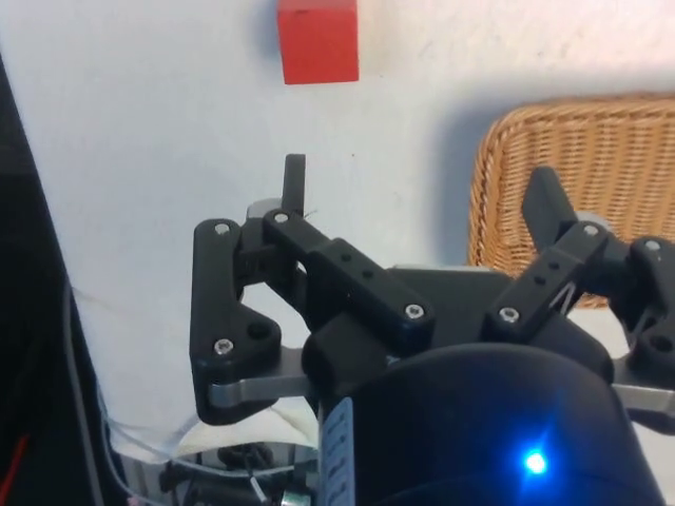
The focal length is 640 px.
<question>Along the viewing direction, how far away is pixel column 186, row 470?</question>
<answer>The depth is 33.2 in.</answer>
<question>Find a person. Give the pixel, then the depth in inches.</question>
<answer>I don't see the person anywhere in the frame.</answer>
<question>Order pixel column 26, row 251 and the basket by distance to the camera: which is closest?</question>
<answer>That would be the basket.</answer>
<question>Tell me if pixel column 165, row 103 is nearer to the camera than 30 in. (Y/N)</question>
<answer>Y</answer>
